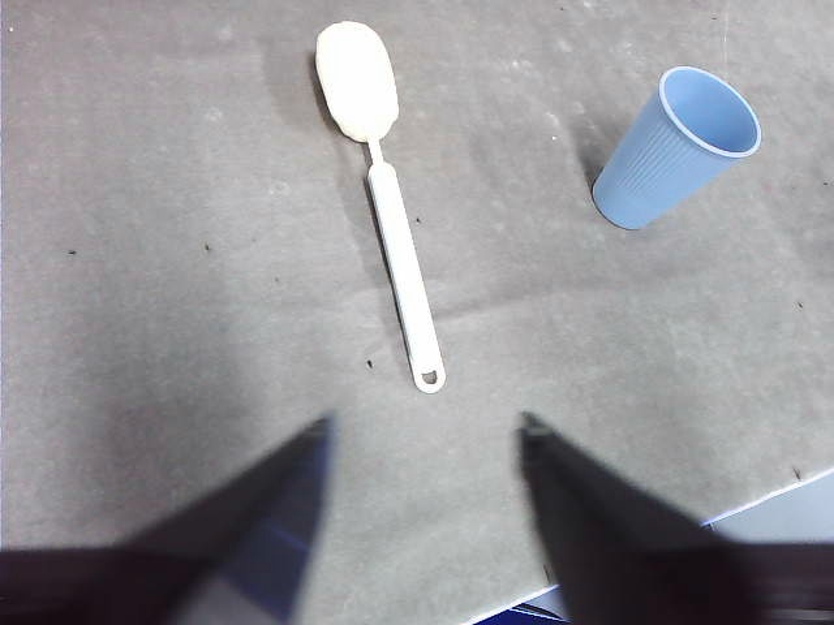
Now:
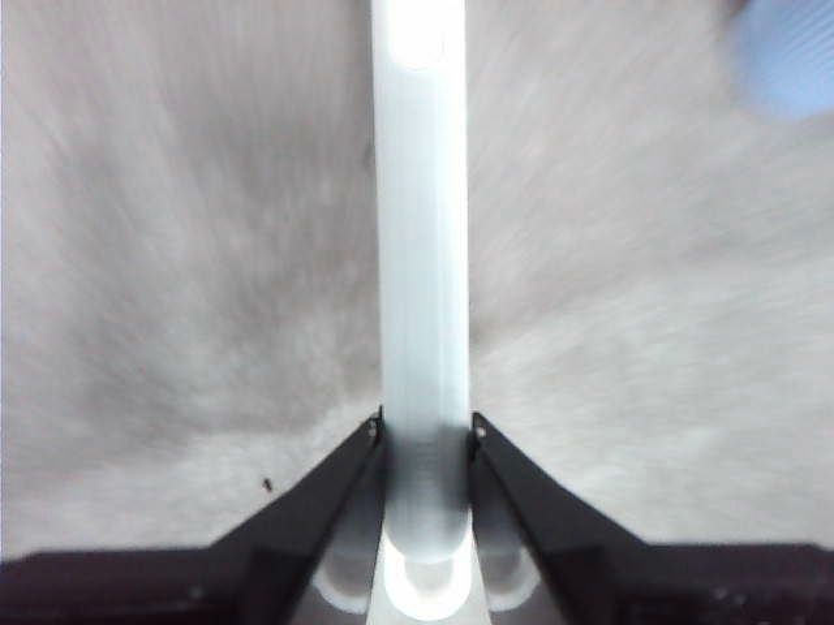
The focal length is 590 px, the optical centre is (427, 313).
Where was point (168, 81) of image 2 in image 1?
[324, 176]
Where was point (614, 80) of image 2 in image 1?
[534, 202]
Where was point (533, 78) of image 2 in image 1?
[496, 197]
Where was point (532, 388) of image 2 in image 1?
[503, 336]
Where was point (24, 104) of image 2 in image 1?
[255, 177]
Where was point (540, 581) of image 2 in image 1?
on the gripper
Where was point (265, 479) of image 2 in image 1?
[368, 361]
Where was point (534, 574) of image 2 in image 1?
on the gripper
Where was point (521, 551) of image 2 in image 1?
on the gripper
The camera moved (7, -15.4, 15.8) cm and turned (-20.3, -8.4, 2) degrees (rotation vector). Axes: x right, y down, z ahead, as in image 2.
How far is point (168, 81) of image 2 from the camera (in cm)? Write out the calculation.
Same point in image 1: (324, 176)
Lens distortion: small
With the camera's turn undone = (324, 176) rotated by (20.3, 8.4, -2) degrees = (394, -68)
Parallax in x = 394 - 168 = 226 px
Pixels from centre = 394 - 427 = -33 px
Depth = (focal length * move right - pixels from centre * move ahead) / parallax = (590 * 7 - (-33) * 15.8) / 226 = (4130 - (-521.4)) / 226 = 4651.4 / 226 = 20.6 cm
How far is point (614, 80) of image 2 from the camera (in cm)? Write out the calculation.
Same point in image 1: (534, 202)
Lens distortion: small
With the camera's turn undone = (534, 202) rotated by (20.3, 8.4, -2) degrees = (642, -58)
Parallax in y = -58 - 80 = -138 px
Pixels from centre = -58 - 313 = -371 px
Depth = (focal length * move down - pixels from centre * move ahead) / parallax = (590 * (-15.4) - (-371) * 15.8) / (-138) = (-9086 - (-5861.8)) / (-138) = -3224.2 / (-138) = 23.4 cm
